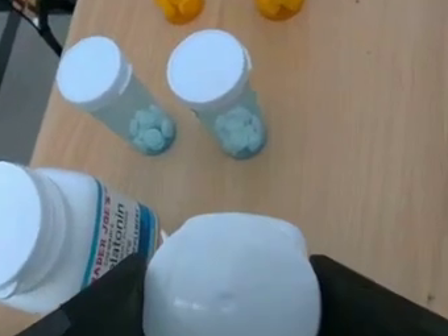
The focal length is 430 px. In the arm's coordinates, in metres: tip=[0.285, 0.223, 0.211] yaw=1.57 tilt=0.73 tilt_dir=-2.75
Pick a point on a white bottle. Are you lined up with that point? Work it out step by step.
White bottle: at (37, 228)
Spot straight below the gripper: (228, 280)
Gap right in the image ≈ -0.050 m
Gap up in the image ≈ 0.015 m
Image right, in the arm's axes = (cos(yaw), sin(yaw)) = (cos(1.57), sin(1.57)) = (0.001, 1.000)
Image up, in the arm's axes = (-sin(yaw), cos(yaw)) = (-1.000, 0.001)
Move = gap right * image right + gap up * image up = -0.050 * (0.001, 1.000) + 0.015 * (-1.000, 0.001) = (-0.015, -0.050) m
Target = tip + move = (0.285, 0.223) + (-0.015, -0.050) = (0.270, 0.173) m
Distance to move = sqrt((-0.015)^2 + (-0.050)^2) = 0.052 m
Lined up (within 0.02 m)? 0.052 >= 0.02, so no
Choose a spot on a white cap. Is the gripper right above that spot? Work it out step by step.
White cap: at (94, 70)
Spot straight below the gripper: (228, 280)
Gap right in the image ≈ -0.047 m
Gap up in the image ≈ 0.076 m
Image right, in the arm's axes = (cos(yaw), sin(yaw)) = (cos(1.57), sin(1.57)) = (0.001, 1.000)
Image up, in the arm's axes = (-sin(yaw), cos(yaw)) = (-1.000, 0.001)
Move = gap right * image right + gap up * image up = -0.047 * (0.001, 1.000) + 0.076 * (-1.000, 0.001) = (-0.076, -0.047) m
Target = tip + move = (0.285, 0.223) + (-0.076, -0.047) = (0.209, 0.176) m
Distance to move = sqrt((-0.076)^2 + (-0.047)^2) = 0.089 m
Lined up (within 0.02 m)? 0.089 >= 0.02, so no
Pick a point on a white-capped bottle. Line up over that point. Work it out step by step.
White-capped bottle: at (210, 65)
Spot straight below the gripper: (228, 280)
Gap right in the image ≈ -0.005 m
Gap up in the image ≈ 0.069 m
Image right, in the arm's axes = (cos(yaw), sin(yaw)) = (cos(1.57), sin(1.57)) = (0.001, 1.000)
Image up, in the arm's axes = (-sin(yaw), cos(yaw)) = (-1.000, 0.001)
Move = gap right * image right + gap up * image up = -0.005 * (0.001, 1.000) + 0.069 * (-1.000, 0.001) = (-0.069, -0.005) m
Target = tip + move = (0.285, 0.223) + (-0.069, -0.005) = (0.216, 0.218) m
Distance to move = sqrt((-0.069)^2 + (-0.005)^2) = 0.069 m
Lined up before moving (within 0.02 m)? 0.069 >= 0.02, so no
